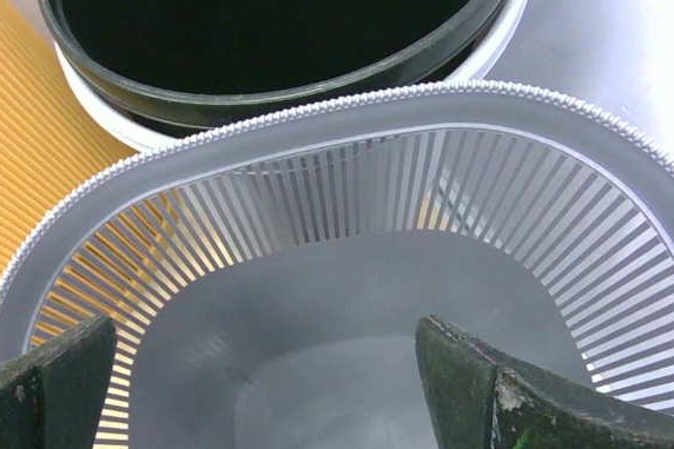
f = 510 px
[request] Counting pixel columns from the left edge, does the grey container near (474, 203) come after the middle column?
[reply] yes
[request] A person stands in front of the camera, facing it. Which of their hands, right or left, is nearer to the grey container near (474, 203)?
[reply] left
